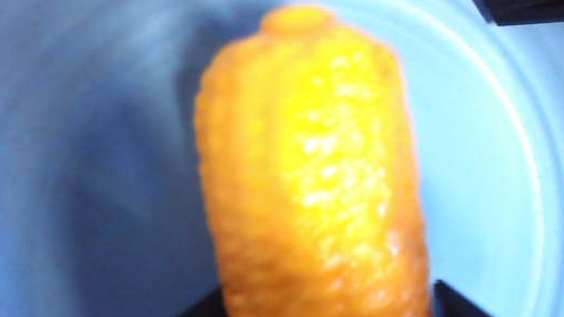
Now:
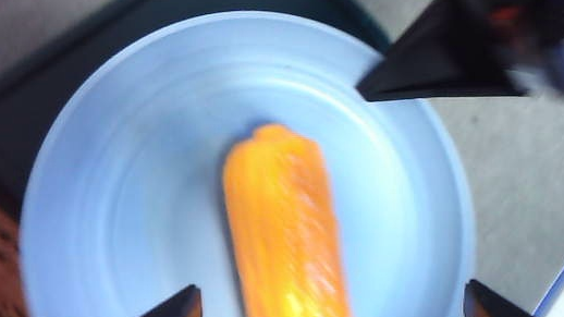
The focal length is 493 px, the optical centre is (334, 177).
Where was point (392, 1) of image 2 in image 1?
out of view
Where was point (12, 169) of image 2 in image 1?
out of view
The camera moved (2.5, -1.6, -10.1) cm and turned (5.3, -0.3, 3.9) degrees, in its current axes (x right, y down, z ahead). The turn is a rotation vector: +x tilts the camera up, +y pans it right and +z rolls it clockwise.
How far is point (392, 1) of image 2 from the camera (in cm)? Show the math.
In image 1: out of view, so can't triangulate
Estimated depth ≈ 41.2 cm
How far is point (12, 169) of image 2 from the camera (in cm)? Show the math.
In image 1: out of view, so can't triangulate
Estimated depth ≈ 28.9 cm
